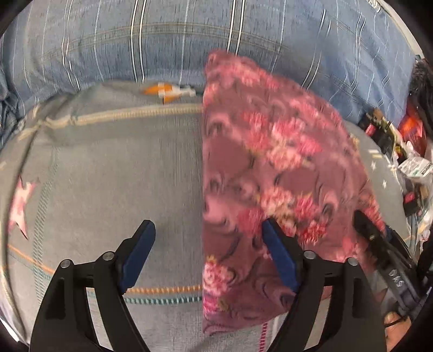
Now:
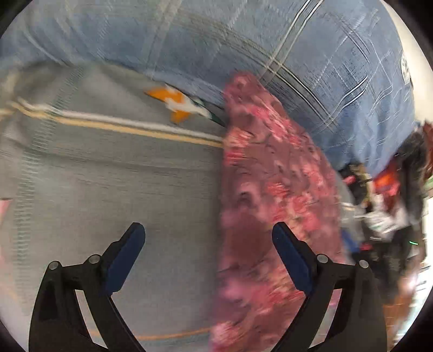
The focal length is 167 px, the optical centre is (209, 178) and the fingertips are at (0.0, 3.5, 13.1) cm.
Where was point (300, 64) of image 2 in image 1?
[258, 25]
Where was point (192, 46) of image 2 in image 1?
[165, 47]
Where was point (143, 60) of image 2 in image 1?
[134, 70]
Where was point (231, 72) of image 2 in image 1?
[204, 55]
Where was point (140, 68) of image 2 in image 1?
[133, 77]
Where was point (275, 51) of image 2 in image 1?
[229, 23]
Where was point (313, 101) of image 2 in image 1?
[288, 53]
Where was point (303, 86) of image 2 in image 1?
[271, 42]
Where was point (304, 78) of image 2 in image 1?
[268, 36]
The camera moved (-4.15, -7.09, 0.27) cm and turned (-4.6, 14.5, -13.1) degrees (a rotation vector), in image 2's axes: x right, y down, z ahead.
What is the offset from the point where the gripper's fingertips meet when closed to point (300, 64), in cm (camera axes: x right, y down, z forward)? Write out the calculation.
Same point in image 1: (258, 25)
Lens distortion: too large to triangulate
Depth by eye ≈ 16.5 cm
Right of the camera ≈ 12.7 cm
Down from the camera ≈ -15.8 cm
Offset = (right, down, depth) − fingertips = (12.7, -15.8, 16.5) − (0.0, 3.5, 13.1) = (12.7, -19.3, 3.4) cm
If I closed now, would that point be between the fingertips? no
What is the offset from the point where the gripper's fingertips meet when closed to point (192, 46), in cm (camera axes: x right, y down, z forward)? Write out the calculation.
Same point in image 1: (165, 47)
Lens distortion: too large to triangulate
Depth by eye ≈ 15.0 cm
Right of the camera ≈ -2.1 cm
Down from the camera ≈ -15.4 cm
Offset = (right, down, depth) − fingertips = (-2.1, -15.4, 15.0) − (0.0, 3.5, 13.1) = (-2.1, -18.9, 1.9) cm
If I closed now, would that point be between the fingertips? no
